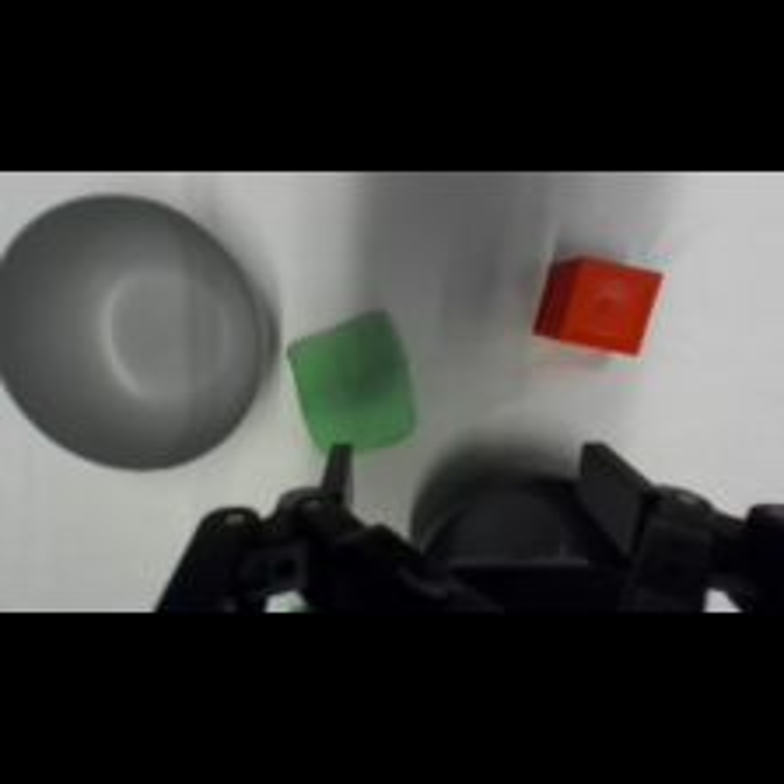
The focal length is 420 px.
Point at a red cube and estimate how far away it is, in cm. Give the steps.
Pixel: (600, 302)
Endpoints: (587, 344), (607, 263)
Size in pixels = sqrt((607 - 587)**2 + (344 - 263)**2) = 83 px
Actual size ~ 5.3 cm
Distance = focal length * actual size / size in pixels = 420 * 5.3 / 83 = 26.8 cm
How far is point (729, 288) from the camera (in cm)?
32.8
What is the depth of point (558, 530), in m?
0.36
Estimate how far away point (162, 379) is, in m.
0.33
